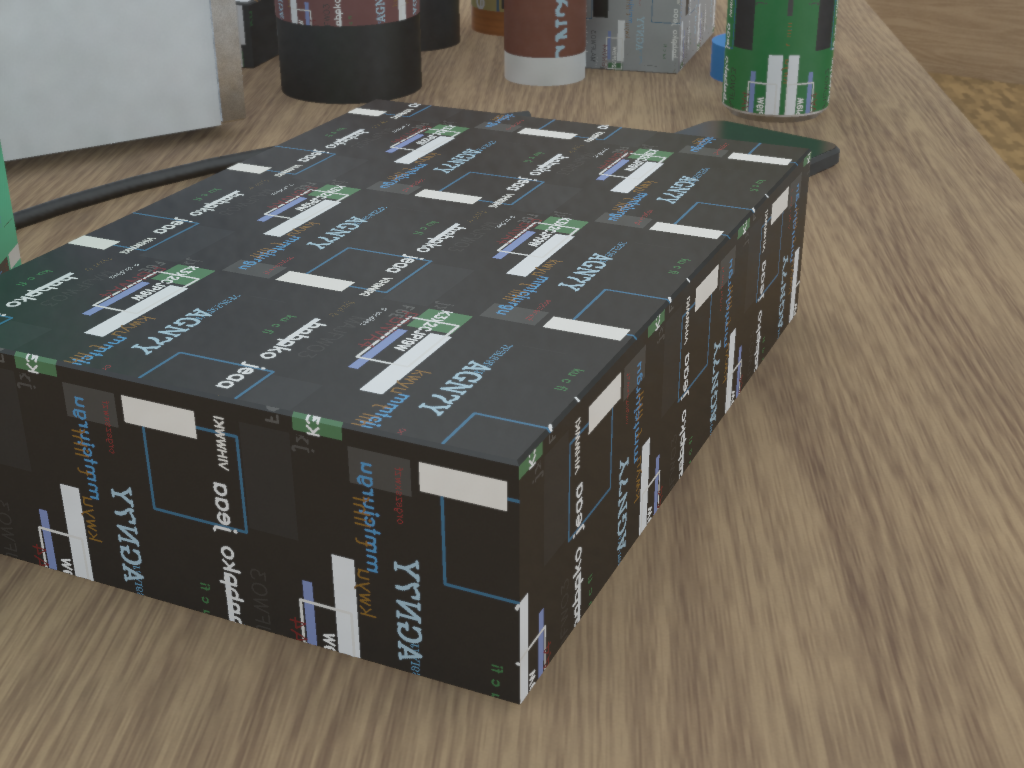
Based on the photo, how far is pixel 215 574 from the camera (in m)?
0.31

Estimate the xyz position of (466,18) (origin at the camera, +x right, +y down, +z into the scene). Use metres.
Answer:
(-0.030, -0.241, 0.921)

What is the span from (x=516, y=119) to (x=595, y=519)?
0.21m

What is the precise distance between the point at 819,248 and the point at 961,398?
0.421 ft

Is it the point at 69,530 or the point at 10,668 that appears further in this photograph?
the point at 69,530

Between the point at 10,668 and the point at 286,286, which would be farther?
the point at 286,286

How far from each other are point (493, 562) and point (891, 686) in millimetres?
89

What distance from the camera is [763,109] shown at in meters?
0.68

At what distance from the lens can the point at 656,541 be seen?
0.34 metres

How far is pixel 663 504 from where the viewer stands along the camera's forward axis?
1.176 feet

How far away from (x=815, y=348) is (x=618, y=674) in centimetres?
18.2

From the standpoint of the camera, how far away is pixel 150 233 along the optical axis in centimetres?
37.6

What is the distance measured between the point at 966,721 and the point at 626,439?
0.09 metres

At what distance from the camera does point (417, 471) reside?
0.893ft

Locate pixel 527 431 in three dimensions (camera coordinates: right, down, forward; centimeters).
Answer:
(0.3, 0.9, 27.2)

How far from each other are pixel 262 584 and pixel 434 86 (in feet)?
1.63

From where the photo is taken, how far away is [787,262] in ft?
1.45

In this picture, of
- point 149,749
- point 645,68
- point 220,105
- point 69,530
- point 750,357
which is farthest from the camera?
point 645,68

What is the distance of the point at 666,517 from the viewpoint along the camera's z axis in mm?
353

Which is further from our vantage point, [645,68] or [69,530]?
[645,68]

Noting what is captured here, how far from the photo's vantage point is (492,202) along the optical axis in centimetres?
39.8

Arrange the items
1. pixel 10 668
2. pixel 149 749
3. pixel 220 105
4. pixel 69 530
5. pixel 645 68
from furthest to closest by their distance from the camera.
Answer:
pixel 645 68 → pixel 220 105 → pixel 69 530 → pixel 10 668 → pixel 149 749

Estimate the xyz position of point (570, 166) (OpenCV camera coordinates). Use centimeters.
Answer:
(1.8, -6.7, 42.9)
